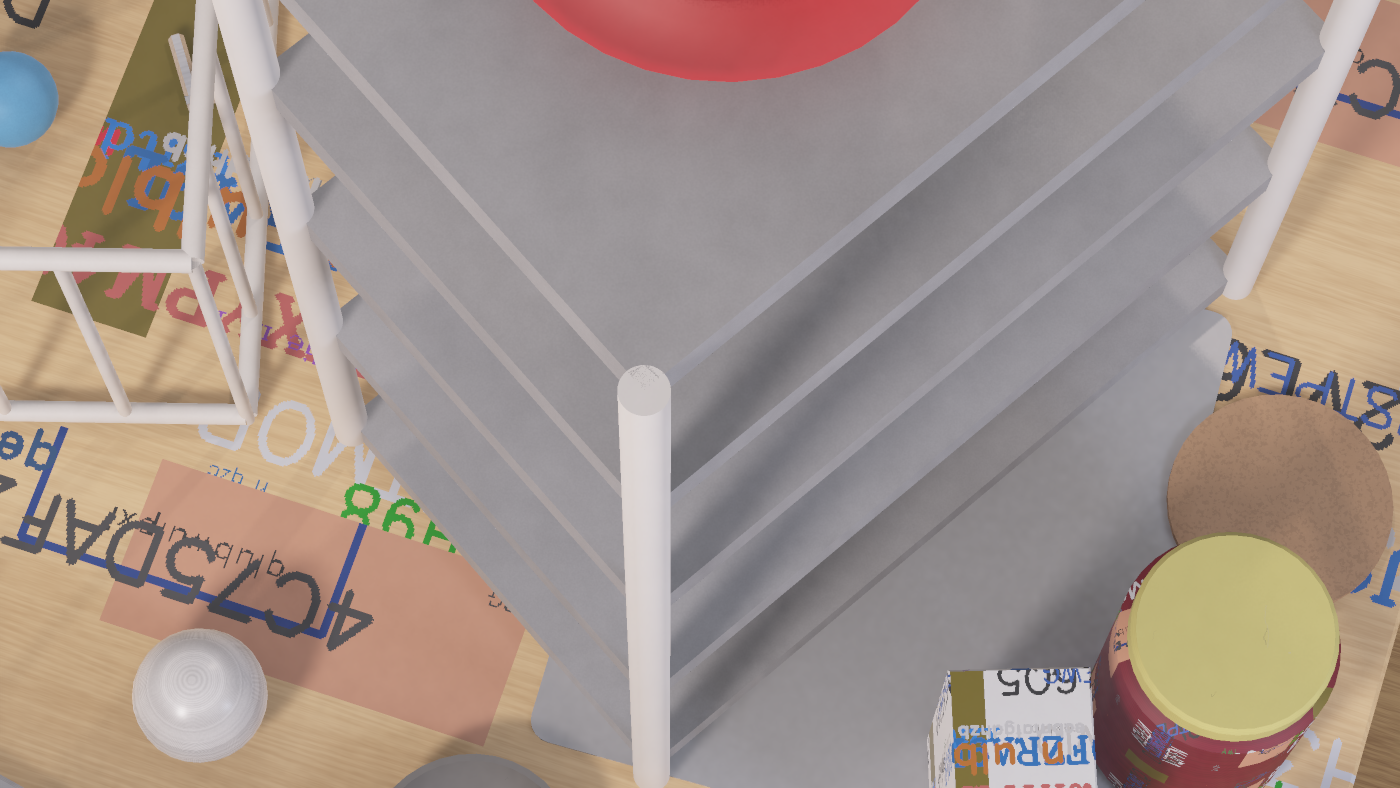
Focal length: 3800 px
straight-line distance the ball at (199, 695) to the coaster at (1286, 485) ... 0.5 metres
pixel (1155, 305) camera depth ... 1.7 metres
farther item, pixel (817, 25) vs the jar at (1214, 666) ... the jar at (1214, 666)
pixel (817, 25) to the jar at (1214, 666) straight line ... 0.4 metres
depth to pixel (636, 114) ... 1.1 metres
